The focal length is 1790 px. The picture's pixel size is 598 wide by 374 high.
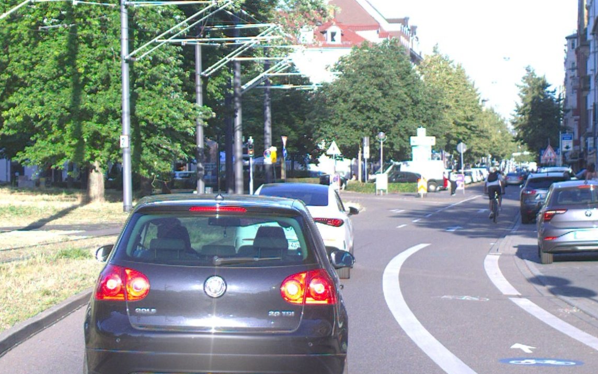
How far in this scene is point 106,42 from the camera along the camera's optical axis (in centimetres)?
6171

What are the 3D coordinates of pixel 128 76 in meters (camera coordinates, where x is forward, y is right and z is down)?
(62.22, -5.91, -3.84)

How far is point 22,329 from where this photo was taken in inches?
687

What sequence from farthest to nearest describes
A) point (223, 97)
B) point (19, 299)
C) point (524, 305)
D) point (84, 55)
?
1. point (223, 97)
2. point (84, 55)
3. point (524, 305)
4. point (19, 299)

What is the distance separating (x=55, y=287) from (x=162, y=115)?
124 feet

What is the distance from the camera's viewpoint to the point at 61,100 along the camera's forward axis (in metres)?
61.6

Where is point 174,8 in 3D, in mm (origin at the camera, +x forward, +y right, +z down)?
(61833, -4312, -6119)

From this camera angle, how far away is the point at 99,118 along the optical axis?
6623 centimetres

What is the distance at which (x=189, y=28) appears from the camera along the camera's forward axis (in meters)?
64.1

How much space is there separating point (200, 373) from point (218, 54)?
6189 cm

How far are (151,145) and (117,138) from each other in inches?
60.7

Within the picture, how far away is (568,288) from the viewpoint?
26.8 metres

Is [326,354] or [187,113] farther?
[187,113]

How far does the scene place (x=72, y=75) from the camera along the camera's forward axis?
61.1 metres

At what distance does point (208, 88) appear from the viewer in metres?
72.1

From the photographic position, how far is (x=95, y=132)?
61740 mm

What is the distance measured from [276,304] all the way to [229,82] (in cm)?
6239

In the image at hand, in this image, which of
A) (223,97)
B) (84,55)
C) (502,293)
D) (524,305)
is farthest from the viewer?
(223,97)

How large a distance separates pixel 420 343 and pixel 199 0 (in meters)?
48.7

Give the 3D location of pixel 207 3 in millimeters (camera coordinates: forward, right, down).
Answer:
(64721, -3316, -6583)

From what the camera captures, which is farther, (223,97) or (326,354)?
(223,97)

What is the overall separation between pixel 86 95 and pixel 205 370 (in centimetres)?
5146
